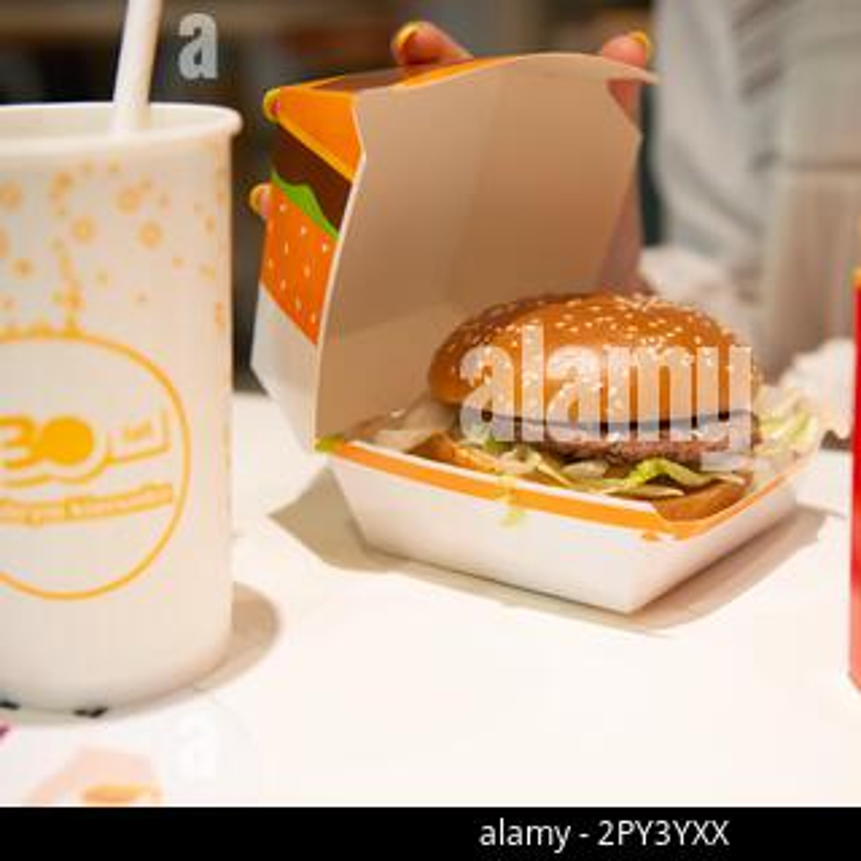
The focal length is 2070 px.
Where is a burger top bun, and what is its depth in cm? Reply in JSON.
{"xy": [593, 356], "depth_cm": 62.3}
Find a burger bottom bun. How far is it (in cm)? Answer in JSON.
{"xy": [663, 507], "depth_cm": 61.0}
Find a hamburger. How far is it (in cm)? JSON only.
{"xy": [601, 402], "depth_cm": 61.7}
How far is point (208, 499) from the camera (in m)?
0.547
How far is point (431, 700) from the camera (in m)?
0.557
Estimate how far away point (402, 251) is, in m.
0.690
